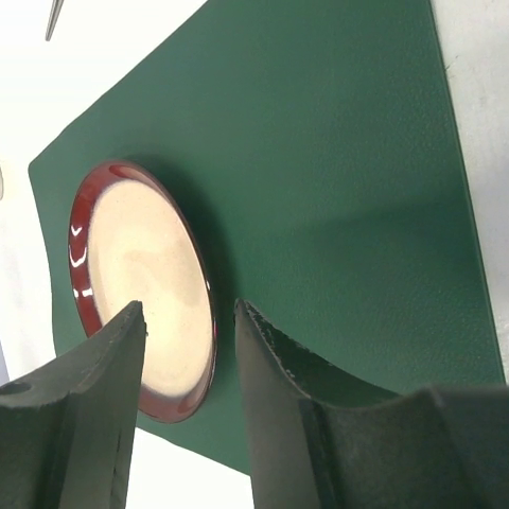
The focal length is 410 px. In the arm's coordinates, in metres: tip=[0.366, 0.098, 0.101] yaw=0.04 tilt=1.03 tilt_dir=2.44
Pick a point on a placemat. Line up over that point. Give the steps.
Placemat: at (293, 121)
Where the gripper would land: (328, 266)
Error right in the image ~ -0.024 m
Error up in the image ~ 0.069 m
Image right, in the arm's axes = (cos(yaw), sin(yaw)) = (cos(0.04), sin(0.04)) = (0.999, 0.040)
Image up, in the arm's axes = (-sin(yaw), cos(yaw)) = (-0.040, 0.999)
Move = error right * image right + error up * image up = -0.024 * (0.999, 0.040) + 0.069 * (-0.040, 0.999) = (-0.027, 0.068) m
New position = tip + move = (0.366, 0.098) + (-0.027, 0.068) = (0.339, 0.166) m
Distance to move = sqrt((-0.027)**2 + 0.068**2) = 0.073 m
Lined up to begin with (within 0.02 m)? 0.073 >= 0.02, so no
